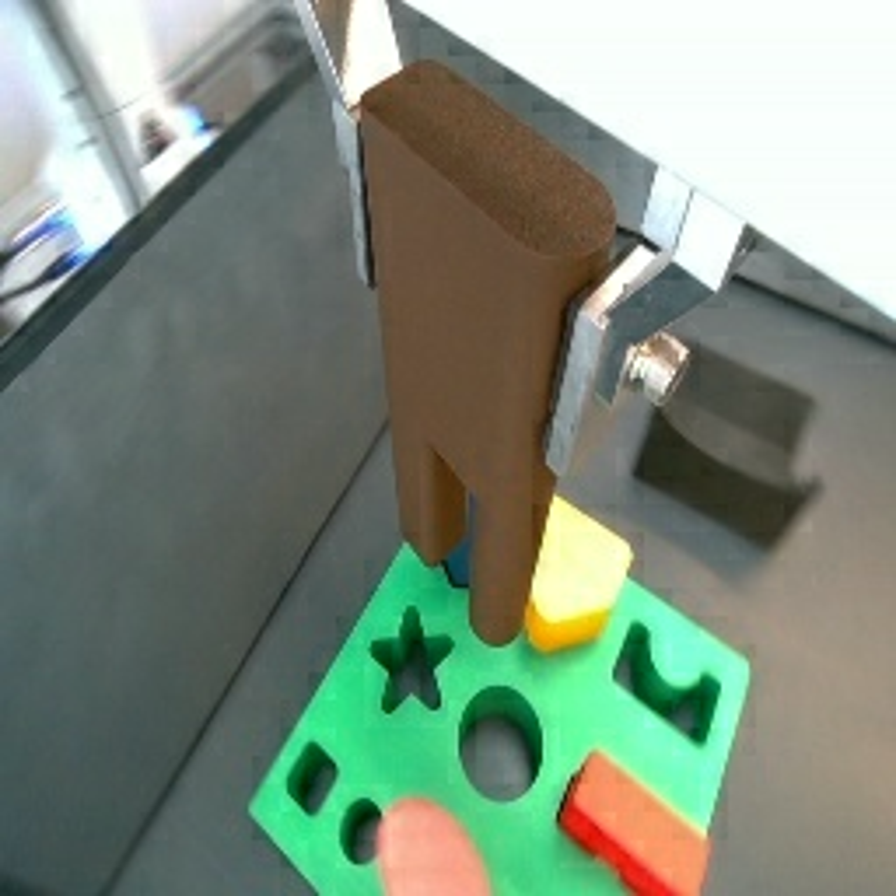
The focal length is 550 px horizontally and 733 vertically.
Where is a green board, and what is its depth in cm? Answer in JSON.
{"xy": [659, 691], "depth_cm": 36.3}
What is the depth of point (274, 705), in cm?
40.3
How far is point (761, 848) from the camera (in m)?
0.349
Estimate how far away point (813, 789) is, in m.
0.363
